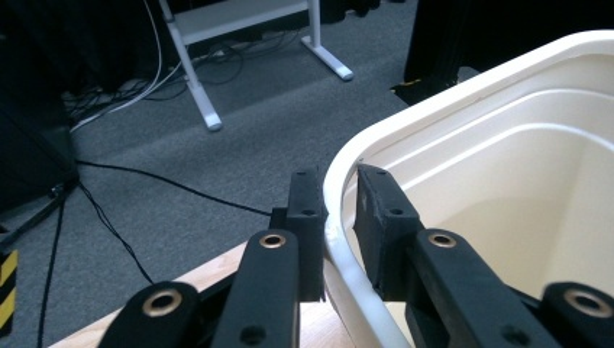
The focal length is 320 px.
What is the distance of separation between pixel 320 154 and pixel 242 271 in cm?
131.6

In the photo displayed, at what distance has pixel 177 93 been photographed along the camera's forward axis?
169.9cm

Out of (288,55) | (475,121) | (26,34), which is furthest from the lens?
(288,55)

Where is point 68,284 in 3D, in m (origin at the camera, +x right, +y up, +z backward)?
(-0.814, -0.375, -1.061)

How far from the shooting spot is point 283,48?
75.68 inches

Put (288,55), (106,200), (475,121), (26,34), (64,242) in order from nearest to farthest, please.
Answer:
(475,121) → (64,242) → (106,200) → (26,34) → (288,55)

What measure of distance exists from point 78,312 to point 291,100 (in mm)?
1213

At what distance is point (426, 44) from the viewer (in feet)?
4.573

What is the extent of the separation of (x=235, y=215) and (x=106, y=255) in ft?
1.555

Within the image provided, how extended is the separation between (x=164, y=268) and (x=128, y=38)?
1.235m

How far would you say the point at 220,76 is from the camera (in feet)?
5.824

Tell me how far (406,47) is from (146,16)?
142.1 cm

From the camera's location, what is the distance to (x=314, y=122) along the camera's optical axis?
149.9 cm

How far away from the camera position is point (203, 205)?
123.7cm

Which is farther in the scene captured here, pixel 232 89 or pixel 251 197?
pixel 232 89

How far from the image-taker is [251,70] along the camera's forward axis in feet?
5.886

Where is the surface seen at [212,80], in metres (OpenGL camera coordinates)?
(-0.536, 0.527, -1.753)

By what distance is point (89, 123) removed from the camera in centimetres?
157.9

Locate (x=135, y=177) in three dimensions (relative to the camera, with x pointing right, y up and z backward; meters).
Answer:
(-0.742, -0.012, -1.345)

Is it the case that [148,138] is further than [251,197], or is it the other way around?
[148,138]

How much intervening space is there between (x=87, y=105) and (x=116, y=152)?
457mm

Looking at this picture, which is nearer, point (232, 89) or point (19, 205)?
point (19, 205)

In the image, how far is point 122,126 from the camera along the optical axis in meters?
1.552
